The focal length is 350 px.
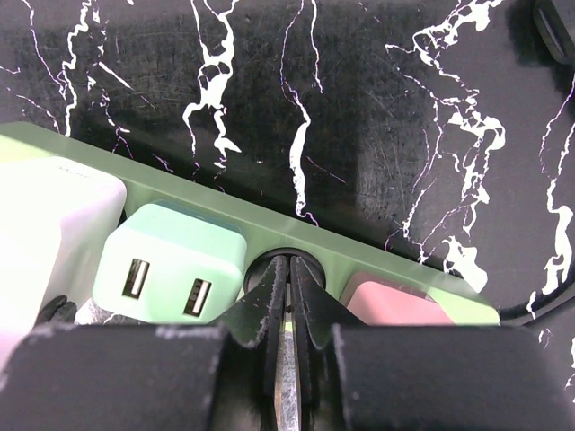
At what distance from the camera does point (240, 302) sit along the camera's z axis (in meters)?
0.095

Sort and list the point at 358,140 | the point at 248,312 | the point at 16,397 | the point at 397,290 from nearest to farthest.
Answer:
the point at 16,397
the point at 248,312
the point at 397,290
the point at 358,140

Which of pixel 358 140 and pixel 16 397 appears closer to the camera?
pixel 16 397

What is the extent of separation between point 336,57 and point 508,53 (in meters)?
0.081

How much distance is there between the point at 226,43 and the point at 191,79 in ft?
0.078

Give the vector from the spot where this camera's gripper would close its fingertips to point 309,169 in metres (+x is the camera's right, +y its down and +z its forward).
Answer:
(0.011, -0.045, 0.032)

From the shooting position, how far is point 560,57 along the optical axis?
6.46 inches

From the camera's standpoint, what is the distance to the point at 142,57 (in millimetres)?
166

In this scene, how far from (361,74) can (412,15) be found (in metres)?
0.034

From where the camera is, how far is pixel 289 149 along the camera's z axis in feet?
0.586

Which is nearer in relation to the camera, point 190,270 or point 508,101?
point 190,270

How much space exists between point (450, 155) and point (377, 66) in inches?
2.28

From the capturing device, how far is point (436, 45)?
0.163 meters

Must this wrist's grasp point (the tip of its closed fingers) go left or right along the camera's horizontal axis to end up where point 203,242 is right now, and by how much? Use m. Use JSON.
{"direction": "left", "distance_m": 0.026}

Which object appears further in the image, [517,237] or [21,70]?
[517,237]

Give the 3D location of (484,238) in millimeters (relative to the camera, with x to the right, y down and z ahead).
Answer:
(106, 10, 192)

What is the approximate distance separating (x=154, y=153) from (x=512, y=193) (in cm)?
18.8

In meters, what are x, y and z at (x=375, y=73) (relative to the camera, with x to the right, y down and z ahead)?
(0.040, -0.070, 0.167)

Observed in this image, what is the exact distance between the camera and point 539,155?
0.178 metres

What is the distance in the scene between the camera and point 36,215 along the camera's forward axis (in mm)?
78

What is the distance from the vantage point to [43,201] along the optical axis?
0.085 metres

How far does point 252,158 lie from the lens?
0.591 feet

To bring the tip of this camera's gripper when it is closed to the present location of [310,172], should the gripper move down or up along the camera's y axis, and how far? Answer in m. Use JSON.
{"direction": "up", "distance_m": 0.043}

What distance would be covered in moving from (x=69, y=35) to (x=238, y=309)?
160 millimetres

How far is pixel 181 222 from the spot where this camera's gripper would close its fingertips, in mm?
50

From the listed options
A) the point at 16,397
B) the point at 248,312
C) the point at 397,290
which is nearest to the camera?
the point at 16,397

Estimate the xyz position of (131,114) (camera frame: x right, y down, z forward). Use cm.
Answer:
(-7.9, -5.2, 17.4)
